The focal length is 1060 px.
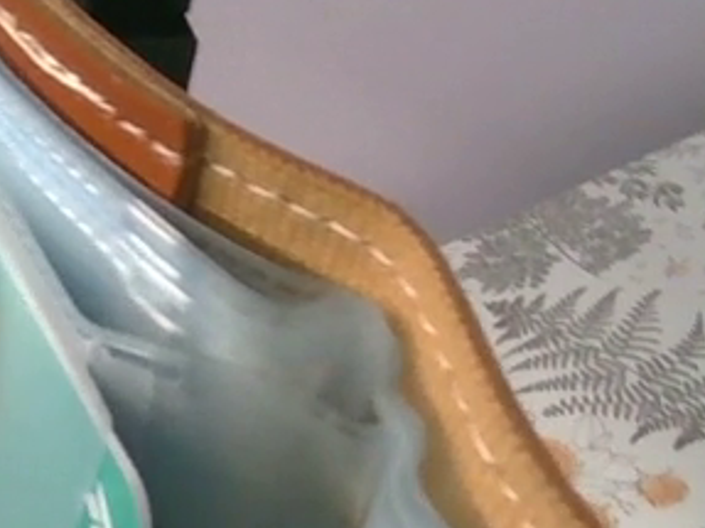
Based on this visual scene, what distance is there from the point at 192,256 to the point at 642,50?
0.701 meters

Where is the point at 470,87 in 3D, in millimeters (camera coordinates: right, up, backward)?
(67, 108, -709)

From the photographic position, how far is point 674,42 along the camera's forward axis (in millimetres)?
747

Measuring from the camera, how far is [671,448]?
0.520 meters

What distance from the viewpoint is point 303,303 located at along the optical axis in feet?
0.252

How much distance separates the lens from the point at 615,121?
759 millimetres

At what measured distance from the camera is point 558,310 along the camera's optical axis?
0.619 m

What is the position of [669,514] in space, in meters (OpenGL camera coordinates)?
(0.132, -0.109, -0.488)

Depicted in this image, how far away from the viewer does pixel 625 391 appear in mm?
556

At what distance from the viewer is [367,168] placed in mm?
709

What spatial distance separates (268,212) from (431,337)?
0.014 metres

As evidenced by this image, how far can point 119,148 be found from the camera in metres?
0.077

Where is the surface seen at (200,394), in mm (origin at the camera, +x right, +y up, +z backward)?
(-11, -10, -77)

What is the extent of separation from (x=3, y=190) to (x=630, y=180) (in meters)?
0.656

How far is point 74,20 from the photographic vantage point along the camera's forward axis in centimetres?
8.0
